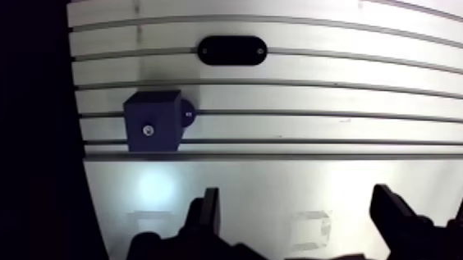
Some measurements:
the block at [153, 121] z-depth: 43.2 centimeters
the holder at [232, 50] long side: 11.0 centimeters
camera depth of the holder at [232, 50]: 45.2 centimeters
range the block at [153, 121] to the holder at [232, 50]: 15.8 centimeters
